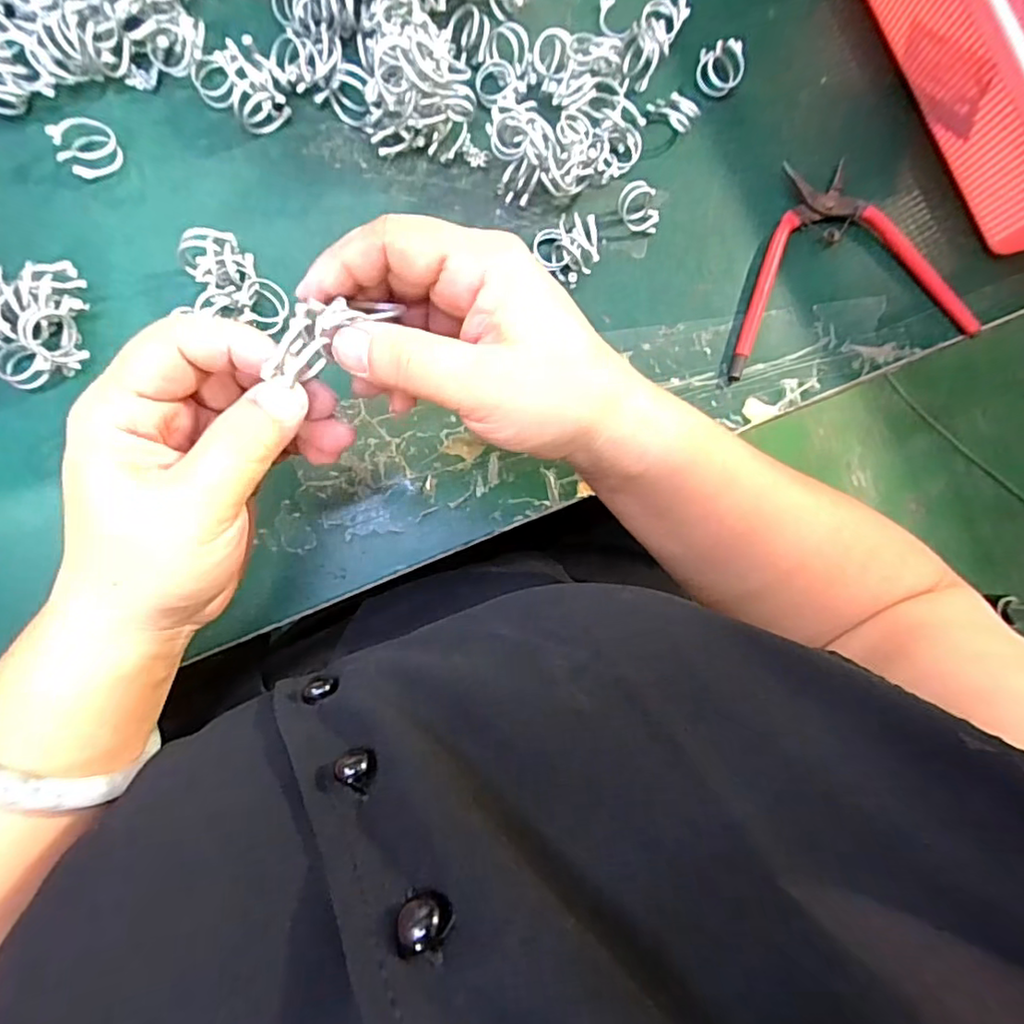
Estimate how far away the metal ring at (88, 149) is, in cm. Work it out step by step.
Opposite edges: (53, 148), (122, 148)
Real size across the view ≈ 3.4 cm
Size in pixels = 122 - 53 = 69 px
Focal length ≈ 590 px
Distance from the camera = focal length * real size / size in pixels = 590 * 3.4 / 69 = 29.1 cm
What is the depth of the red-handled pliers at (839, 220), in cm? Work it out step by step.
Opposite edges: (739, 325), (982, 325)
Real size across the view ≈ 14.0 cm
Size in pixels = 982 - 739 = 243 px
Distance from the camera = focal length * real size / size in pixels = 590 * 14.0 / 243 = 34.0 cm
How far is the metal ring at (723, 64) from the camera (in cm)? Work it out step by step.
Opposite edges: (720, 39), (720, 99)
Real size across the view ≈ 3.5 cm
Size in pixels = 99 - 39 = 60 px
Distance from the camera = focal length * real size / size in pixels = 590 * 3.5 / 60 = 34.4 cm
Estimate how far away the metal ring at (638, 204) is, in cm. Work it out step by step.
Opposite edges: (638, 180), (638, 234)
Real size across the view ≈ 3.0 cm
Size in pixels = 234 - 180 = 54 px
Distance from the camera = focal length * real size / size in pixels = 590 * 3.0 / 54 = 32.8 cm
